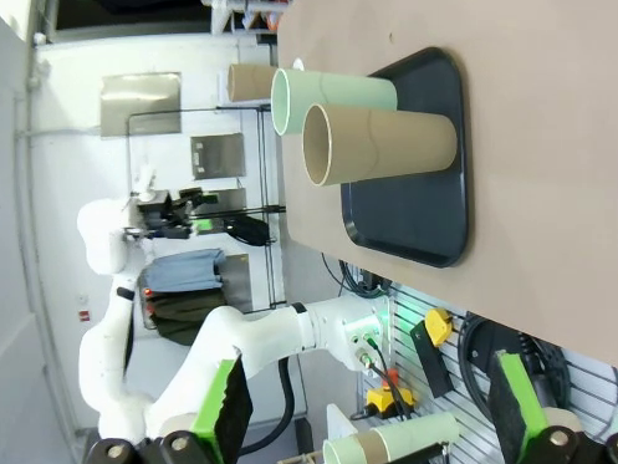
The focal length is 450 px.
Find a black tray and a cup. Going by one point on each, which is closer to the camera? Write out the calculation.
Black tray: at (412, 217), depth ≈ 60.1 cm
Cup: at (351, 144), depth ≈ 42.6 cm
Comparison: 42.6 < 60.1
Closer: cup
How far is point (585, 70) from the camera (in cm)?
32.4
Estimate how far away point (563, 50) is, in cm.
34.0
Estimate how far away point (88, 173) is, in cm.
371.5
